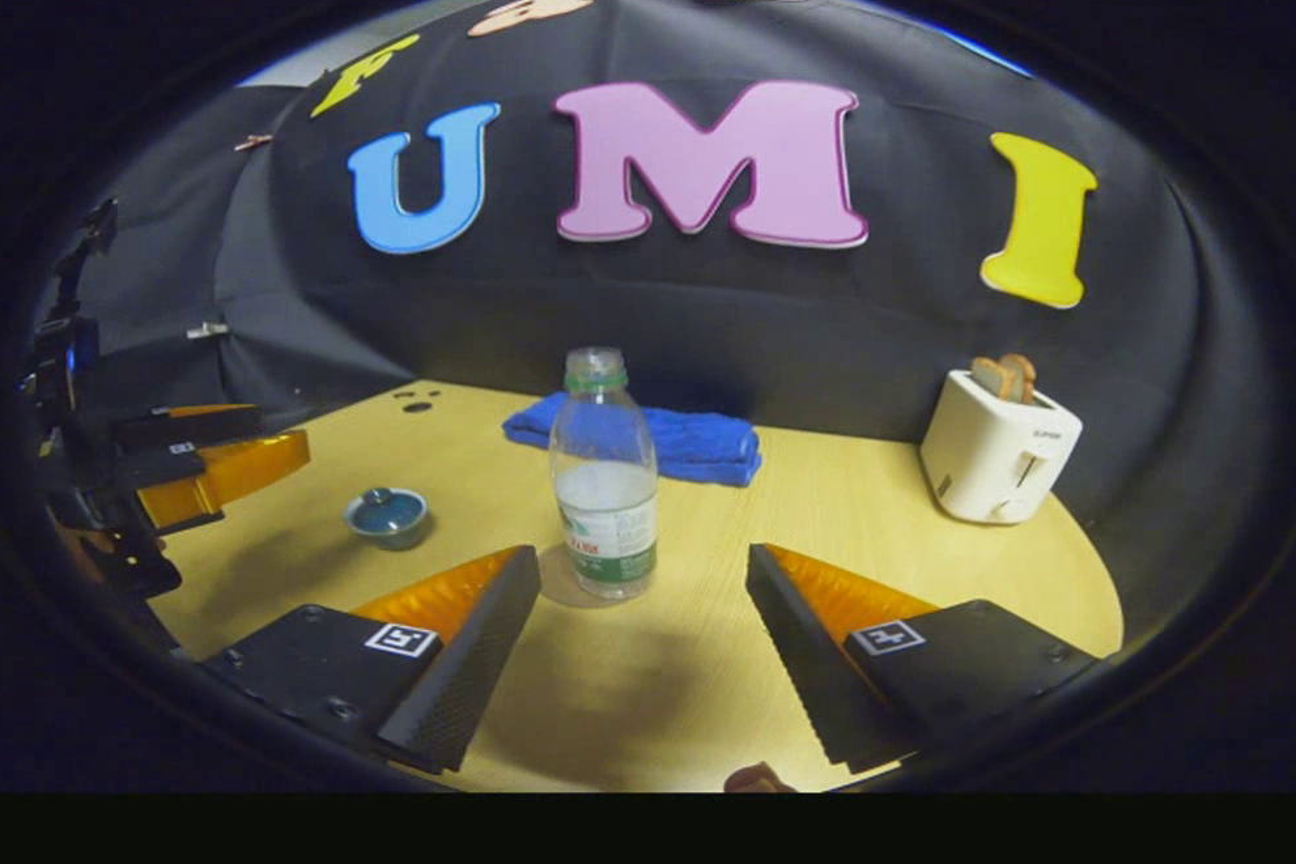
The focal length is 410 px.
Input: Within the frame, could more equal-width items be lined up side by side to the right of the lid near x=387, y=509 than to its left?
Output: yes
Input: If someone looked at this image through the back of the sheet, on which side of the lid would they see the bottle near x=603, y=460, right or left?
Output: left
